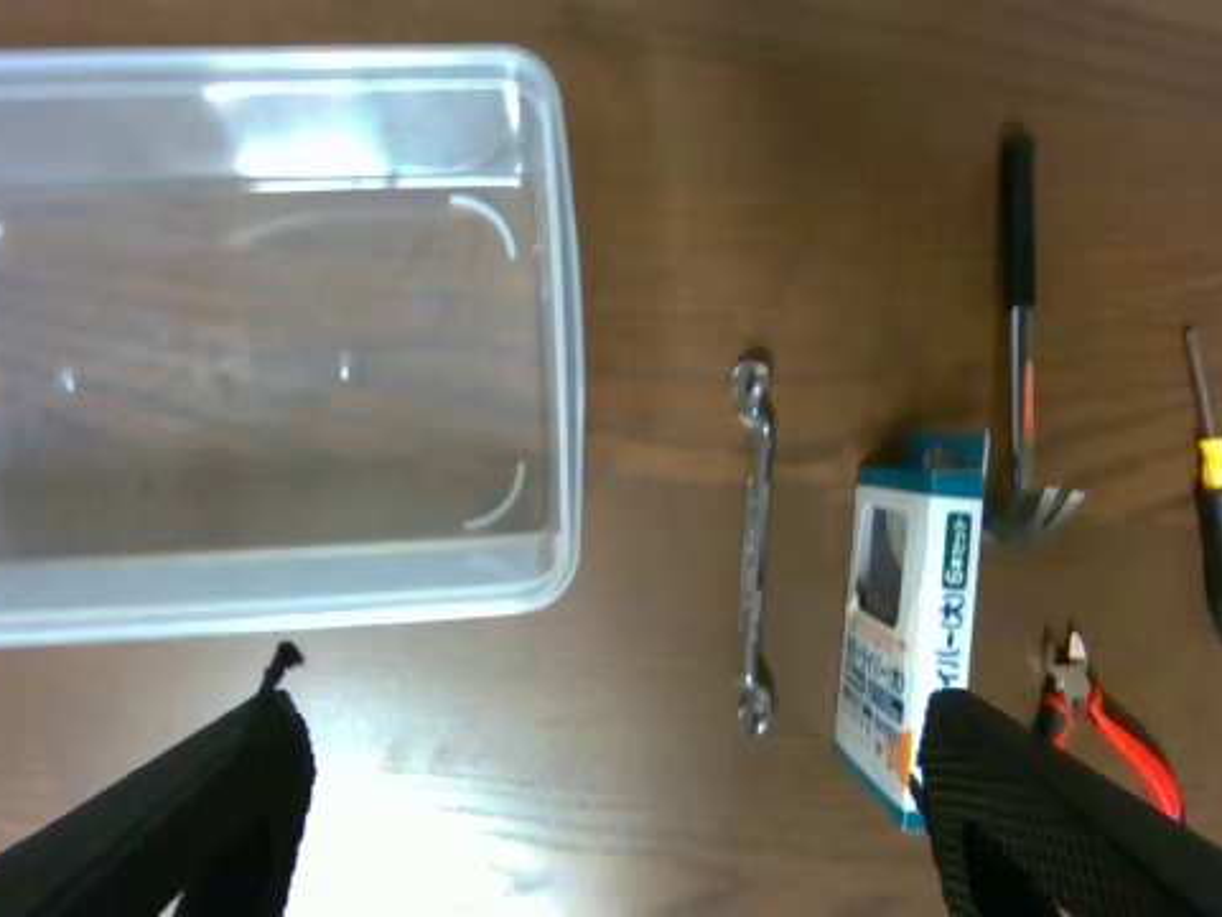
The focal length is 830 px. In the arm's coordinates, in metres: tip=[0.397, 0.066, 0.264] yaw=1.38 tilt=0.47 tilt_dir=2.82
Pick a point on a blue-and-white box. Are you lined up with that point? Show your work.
Blue-and-white box: pixel (917, 497)
Spot straight below the gripper: (575, 581)
Gap right in the picture ≈ 0.129 m
Gap up in the picture ≈ 0.027 m
Picture right, in the arm's axes = (cos(yaw), sin(yaw)) = (cos(1.38), sin(1.38)) = (0.190, 0.982)
Picture up, in the arm's axes = (-sin(yaw), cos(yaw)) = (-0.982, 0.190)
Move = gap right × picture right + gap up × picture up = 0.129 × (0.190, 0.982) + 0.027 × (-0.982, 0.190) = (-0.002, 0.132) m
Goal = tip + move = (0.397, 0.066) + (-0.002, 0.132) = (0.395, 0.198) m
Length of the move = √((-0.002)² + 0.132²) = 0.132 m
Lined up (within 0.02 m)? 0.132 ≥ 0.02, so no
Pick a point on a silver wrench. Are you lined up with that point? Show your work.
Silver wrench: pixel (749, 383)
Spot straight below the gripper: (575, 581)
Gap right in the picture ≈ 0.079 m
Gap up in the picture ≈ 0.076 m
Picture right, in the arm's axes = (cos(yaw), sin(yaw)) = (cos(1.38), sin(1.38)) = (0.190, 0.982)
Picture up, in the arm's axes = (-sin(yaw), cos(yaw)) = (-0.982, 0.190)
Move = gap right × picture right + gap up × picture up = 0.079 × (0.190, 0.982) + 0.076 × (-0.982, 0.190) = (-0.060, 0.092) m
Goal = tip + move = (0.397, 0.066) + (-0.060, 0.092) = (0.337, 0.158) m
Length of the move = √((-0.060)² + 0.092²) = 0.110 m
Lined up (within 0.02 m)? 0.110 ≥ 0.02, so no
